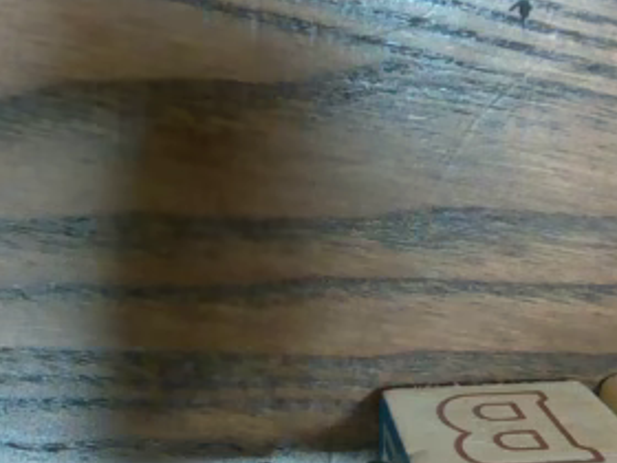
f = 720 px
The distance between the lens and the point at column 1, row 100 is 0.096 m.
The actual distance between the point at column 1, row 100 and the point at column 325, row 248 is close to 0.048 m.
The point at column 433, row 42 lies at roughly 0.098 m from the camera.
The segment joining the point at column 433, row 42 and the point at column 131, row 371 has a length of 0.063 m.
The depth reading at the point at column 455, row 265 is 0.105 m.
